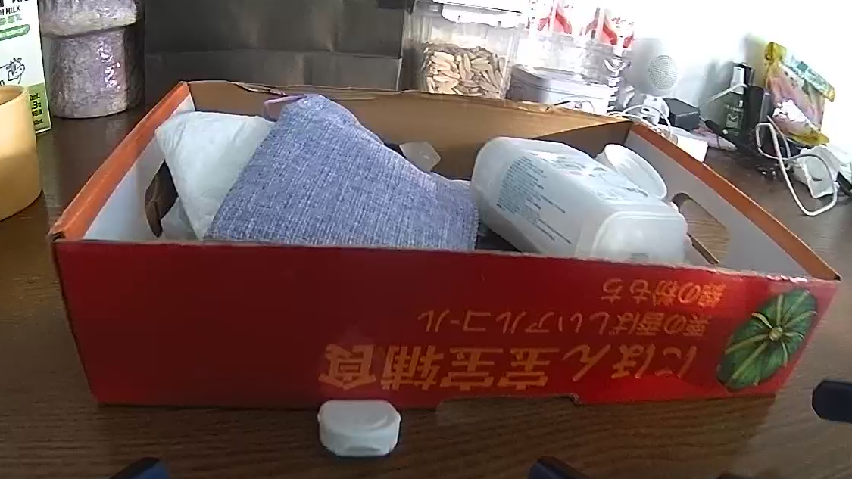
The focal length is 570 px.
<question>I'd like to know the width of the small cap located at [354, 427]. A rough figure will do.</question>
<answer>approximately 1 in</answer>
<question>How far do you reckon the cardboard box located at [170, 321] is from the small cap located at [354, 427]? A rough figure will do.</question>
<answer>approximately 3 in</answer>
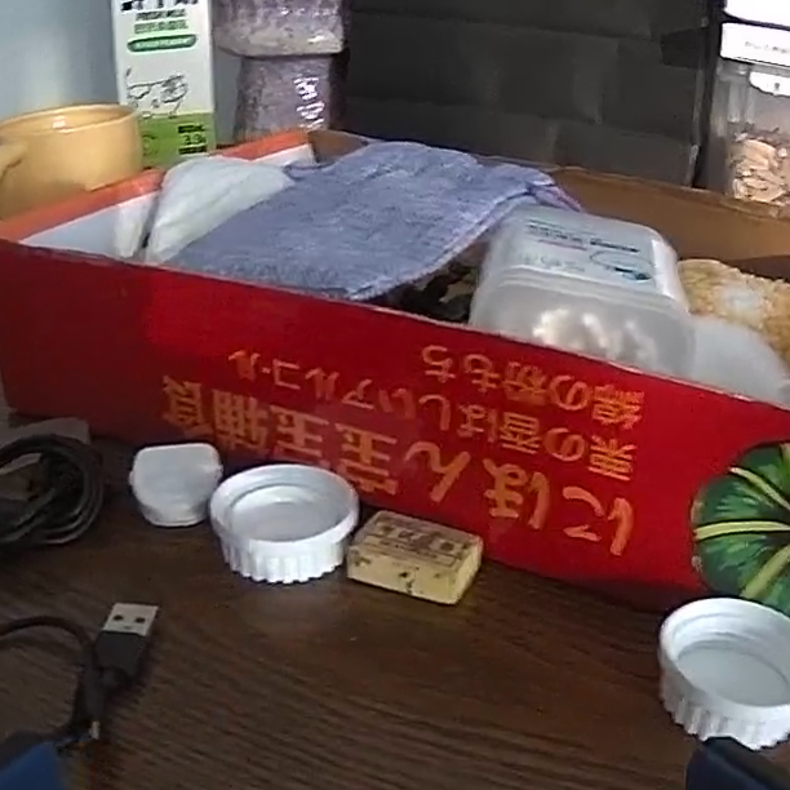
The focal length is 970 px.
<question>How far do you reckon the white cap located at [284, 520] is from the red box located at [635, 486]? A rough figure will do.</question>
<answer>approximately 4 in</answer>
